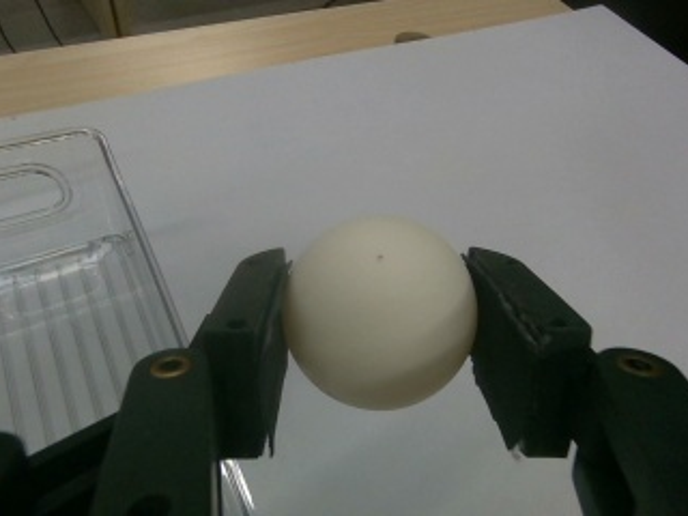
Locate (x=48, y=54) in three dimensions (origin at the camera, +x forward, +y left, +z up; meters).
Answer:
(0.349, 0.228, 0.157)

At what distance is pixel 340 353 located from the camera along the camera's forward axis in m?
0.08

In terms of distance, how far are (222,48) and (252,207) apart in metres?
0.20

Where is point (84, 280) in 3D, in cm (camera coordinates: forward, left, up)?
(23.0, 13.1, -1.1)

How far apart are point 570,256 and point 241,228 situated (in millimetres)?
209

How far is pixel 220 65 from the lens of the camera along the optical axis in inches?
15.02

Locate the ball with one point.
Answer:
(379, 312)

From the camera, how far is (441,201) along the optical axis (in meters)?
0.31

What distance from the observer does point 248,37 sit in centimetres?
41.0

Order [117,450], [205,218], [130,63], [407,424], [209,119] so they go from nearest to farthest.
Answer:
[117,450]
[407,424]
[205,218]
[209,119]
[130,63]

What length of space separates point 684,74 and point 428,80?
291 mm

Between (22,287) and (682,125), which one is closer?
(22,287)

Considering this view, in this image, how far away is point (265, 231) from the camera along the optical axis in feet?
0.88

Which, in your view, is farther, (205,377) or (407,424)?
(407,424)

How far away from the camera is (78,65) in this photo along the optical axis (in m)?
0.35

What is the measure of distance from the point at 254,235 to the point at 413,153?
13.4 cm

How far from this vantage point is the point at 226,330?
7.2cm

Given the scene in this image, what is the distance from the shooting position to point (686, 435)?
54mm
